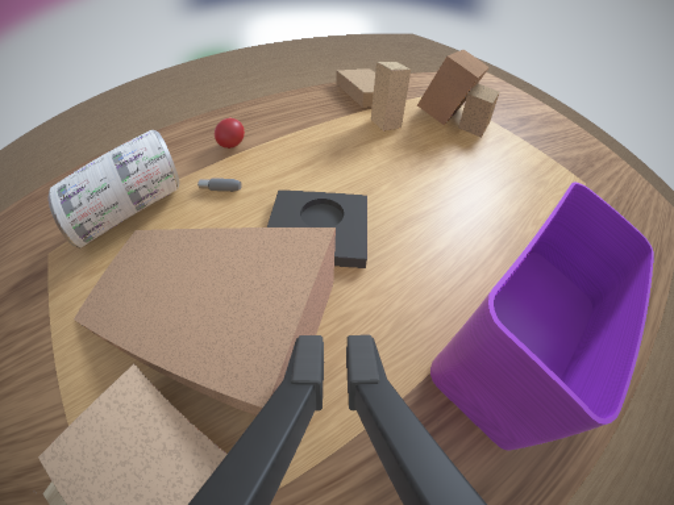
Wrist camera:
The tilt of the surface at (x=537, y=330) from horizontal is 0°.
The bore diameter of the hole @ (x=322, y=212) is 0.035 m.
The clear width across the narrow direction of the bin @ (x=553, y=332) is 0.080 m.
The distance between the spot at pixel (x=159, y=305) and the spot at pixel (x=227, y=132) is 0.213 m.
